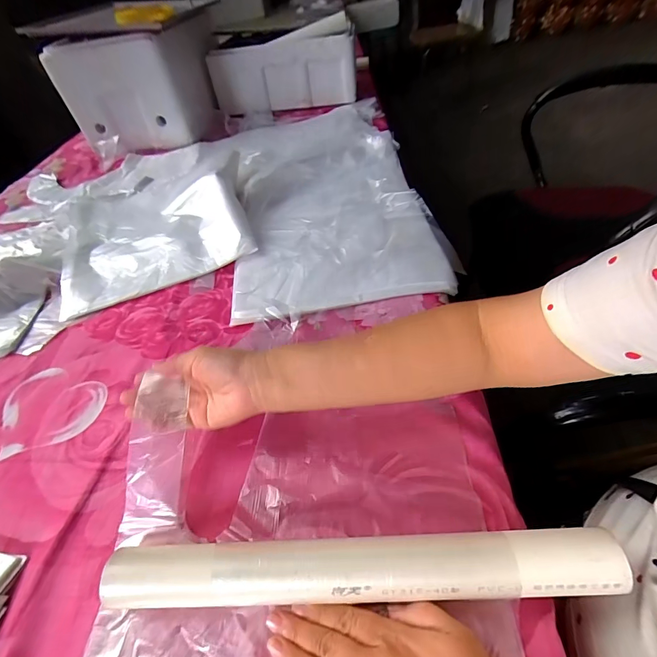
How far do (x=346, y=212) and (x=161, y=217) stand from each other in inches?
12.69

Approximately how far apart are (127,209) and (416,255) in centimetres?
54.0

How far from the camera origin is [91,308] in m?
0.526

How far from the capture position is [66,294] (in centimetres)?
54.5

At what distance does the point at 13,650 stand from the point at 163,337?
30.3 cm

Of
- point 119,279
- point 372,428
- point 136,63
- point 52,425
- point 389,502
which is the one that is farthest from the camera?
point 136,63

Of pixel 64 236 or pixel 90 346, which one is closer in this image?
pixel 90 346

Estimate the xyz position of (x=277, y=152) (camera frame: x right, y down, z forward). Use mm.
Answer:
(-101, -347, 732)

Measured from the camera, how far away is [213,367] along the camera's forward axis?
32.1cm

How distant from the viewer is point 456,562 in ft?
0.841

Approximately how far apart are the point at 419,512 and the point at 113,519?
0.268 metres

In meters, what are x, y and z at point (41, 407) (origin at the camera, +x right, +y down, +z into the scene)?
(-0.325, 0.089, 0.419)

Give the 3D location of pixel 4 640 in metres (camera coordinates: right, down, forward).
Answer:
(-0.237, 0.229, 0.271)

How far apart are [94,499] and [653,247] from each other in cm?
46.9

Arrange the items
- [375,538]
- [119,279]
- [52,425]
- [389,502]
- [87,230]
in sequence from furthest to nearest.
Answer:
[87,230] > [119,279] > [52,425] > [389,502] > [375,538]

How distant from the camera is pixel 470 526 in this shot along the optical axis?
0.296 meters

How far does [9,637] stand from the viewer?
272 mm

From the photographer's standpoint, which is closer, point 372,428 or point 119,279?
point 372,428

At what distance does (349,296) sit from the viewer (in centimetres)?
48.9

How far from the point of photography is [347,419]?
1.205 feet

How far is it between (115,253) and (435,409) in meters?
0.538

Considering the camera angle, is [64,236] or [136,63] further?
[136,63]

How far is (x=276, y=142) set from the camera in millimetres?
786
